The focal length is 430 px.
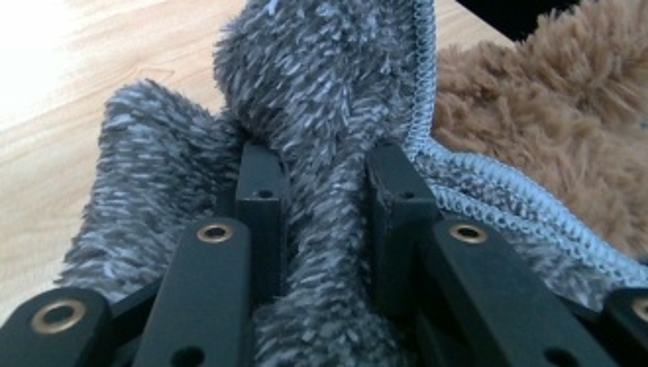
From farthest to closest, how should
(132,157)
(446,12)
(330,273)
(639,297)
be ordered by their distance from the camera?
(446,12) > (132,157) > (330,273) > (639,297)

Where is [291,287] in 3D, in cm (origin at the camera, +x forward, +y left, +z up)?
(8.8, 0.7, -2.1)

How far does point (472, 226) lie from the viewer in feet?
0.260

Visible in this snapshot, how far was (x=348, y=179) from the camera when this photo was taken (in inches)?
3.87

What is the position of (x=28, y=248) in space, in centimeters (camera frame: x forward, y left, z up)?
(17.9, 13.1, -2.9)

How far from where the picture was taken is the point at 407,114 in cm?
12.1

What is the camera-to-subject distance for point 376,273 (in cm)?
8.7

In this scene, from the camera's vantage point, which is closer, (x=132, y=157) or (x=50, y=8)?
(x=132, y=157)

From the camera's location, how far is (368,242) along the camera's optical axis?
0.305 feet

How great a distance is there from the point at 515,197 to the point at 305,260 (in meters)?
0.063

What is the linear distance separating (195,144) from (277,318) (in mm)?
57

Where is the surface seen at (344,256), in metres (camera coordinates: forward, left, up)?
(0.090, -0.004, -0.015)

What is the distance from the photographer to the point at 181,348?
0.170 feet

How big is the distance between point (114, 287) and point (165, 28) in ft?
0.820

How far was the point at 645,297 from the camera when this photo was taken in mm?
66

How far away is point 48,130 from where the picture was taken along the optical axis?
0.214m

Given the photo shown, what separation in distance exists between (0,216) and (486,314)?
20.9cm

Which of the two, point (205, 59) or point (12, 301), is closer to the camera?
point (12, 301)

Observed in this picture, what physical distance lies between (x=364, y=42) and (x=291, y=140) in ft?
0.103

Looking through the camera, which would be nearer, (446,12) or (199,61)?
(199,61)

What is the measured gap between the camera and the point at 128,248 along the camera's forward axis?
94 millimetres

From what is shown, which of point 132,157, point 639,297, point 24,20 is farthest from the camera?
point 24,20

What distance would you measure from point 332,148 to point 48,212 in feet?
0.527
